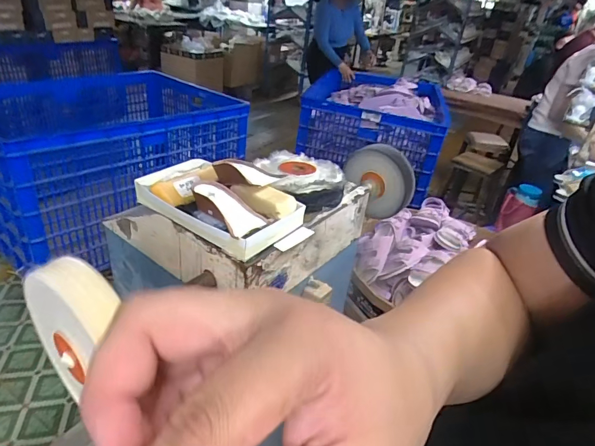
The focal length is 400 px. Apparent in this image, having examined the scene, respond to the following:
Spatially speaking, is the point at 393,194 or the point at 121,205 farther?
the point at 121,205

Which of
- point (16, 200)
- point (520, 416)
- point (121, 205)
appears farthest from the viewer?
point (121, 205)

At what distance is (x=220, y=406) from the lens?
125mm

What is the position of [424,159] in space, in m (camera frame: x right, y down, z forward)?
(0.795, -0.397, 2.518)

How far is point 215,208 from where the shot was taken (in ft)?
2.415

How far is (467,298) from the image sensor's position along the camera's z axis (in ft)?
1.090

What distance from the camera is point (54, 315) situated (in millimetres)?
591

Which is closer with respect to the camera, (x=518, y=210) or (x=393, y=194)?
(x=393, y=194)

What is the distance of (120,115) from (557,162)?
256.1 cm

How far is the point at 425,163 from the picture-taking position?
250.5 cm

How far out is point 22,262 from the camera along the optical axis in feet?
5.616

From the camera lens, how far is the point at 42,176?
150.5cm

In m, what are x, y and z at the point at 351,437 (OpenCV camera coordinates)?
(0.021, 0.081, 0.152)

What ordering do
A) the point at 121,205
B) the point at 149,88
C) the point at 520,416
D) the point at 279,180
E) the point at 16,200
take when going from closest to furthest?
the point at 520,416 → the point at 279,180 → the point at 16,200 → the point at 121,205 → the point at 149,88

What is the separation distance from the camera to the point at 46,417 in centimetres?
145.1

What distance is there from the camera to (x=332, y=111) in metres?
2.629

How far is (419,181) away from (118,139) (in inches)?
68.92

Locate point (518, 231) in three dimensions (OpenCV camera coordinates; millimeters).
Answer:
(201, 8, 365)

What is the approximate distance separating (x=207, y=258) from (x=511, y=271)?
0.569 metres

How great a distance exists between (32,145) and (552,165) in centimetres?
253.8

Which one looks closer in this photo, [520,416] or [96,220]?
[520,416]

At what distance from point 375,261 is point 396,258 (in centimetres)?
7.2

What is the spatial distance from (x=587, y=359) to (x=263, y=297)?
238 millimetres
